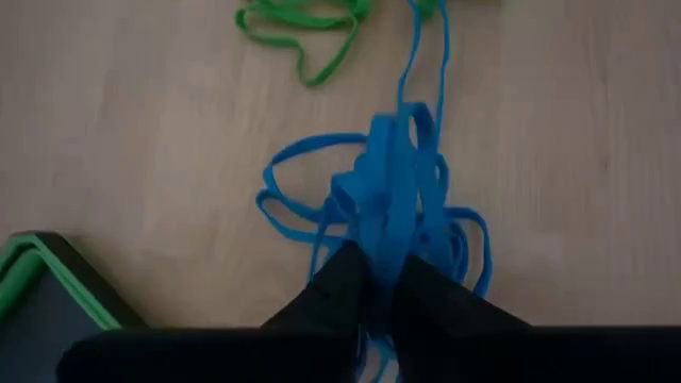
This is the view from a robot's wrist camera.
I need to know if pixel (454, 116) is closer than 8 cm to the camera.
No.

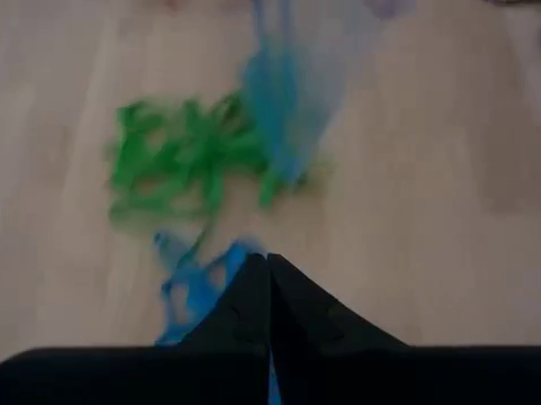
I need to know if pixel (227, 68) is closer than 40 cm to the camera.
Yes.

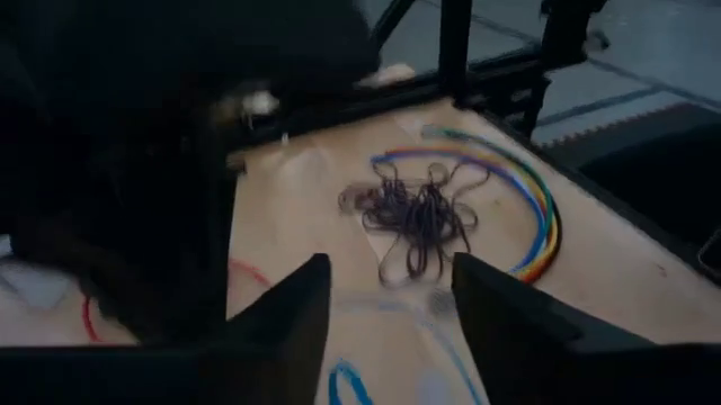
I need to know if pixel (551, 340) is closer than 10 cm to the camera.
Yes.

